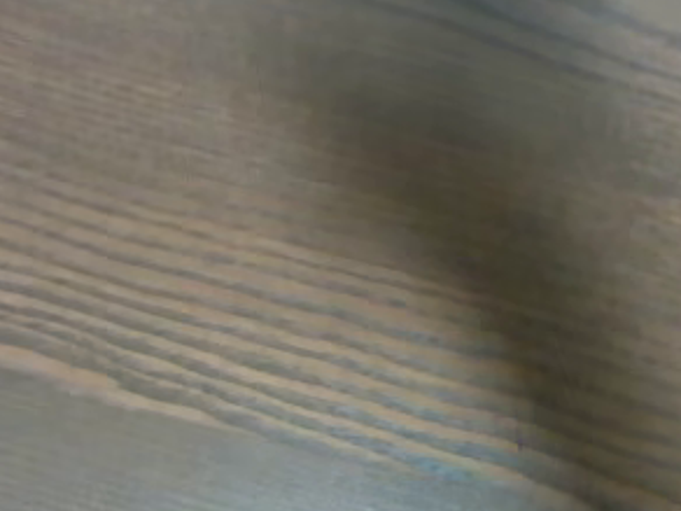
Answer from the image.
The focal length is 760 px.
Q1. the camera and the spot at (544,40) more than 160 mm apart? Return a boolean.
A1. true

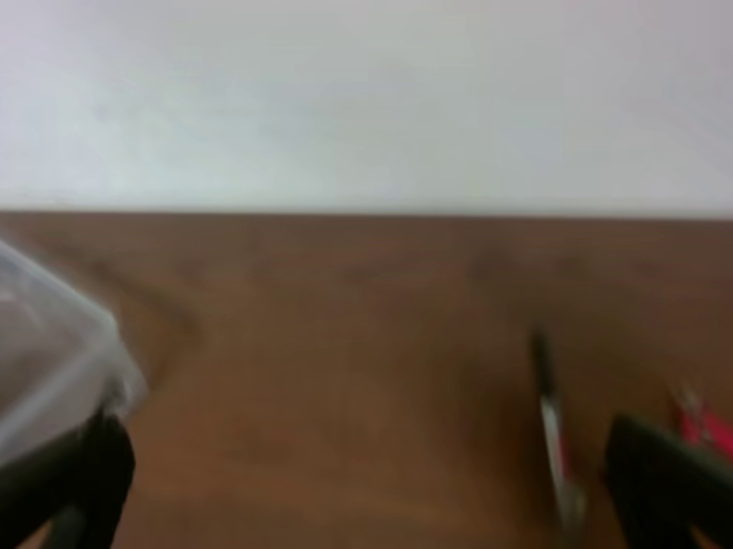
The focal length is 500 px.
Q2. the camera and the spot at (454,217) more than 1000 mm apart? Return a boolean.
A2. false

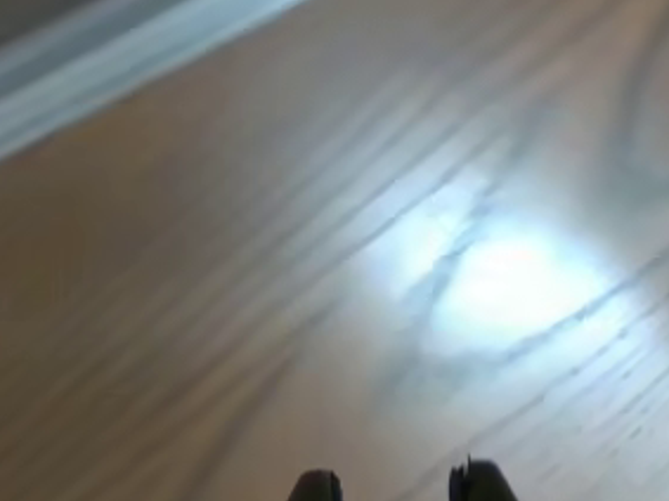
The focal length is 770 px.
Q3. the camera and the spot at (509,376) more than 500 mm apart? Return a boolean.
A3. false

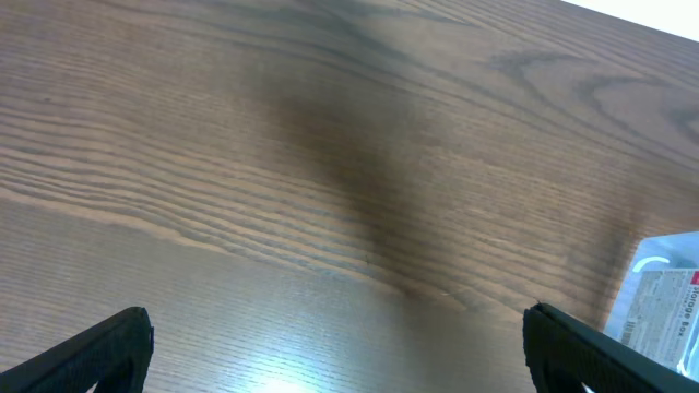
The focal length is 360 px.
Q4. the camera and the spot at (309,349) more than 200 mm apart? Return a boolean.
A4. true

